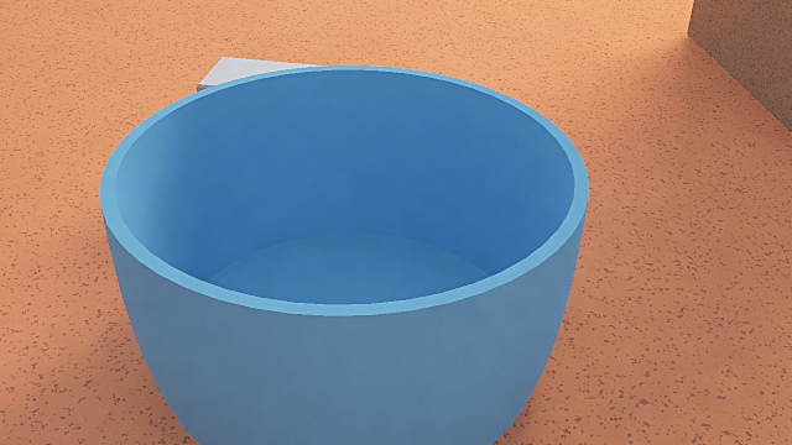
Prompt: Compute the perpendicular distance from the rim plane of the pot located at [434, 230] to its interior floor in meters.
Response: 0.057

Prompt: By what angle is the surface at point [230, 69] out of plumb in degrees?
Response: 90

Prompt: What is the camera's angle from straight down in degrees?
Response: 56

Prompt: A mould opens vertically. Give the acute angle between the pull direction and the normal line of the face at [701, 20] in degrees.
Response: 90

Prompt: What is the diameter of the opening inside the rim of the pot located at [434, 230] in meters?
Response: 0.114

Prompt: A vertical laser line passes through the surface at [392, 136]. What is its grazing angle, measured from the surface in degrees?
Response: 2

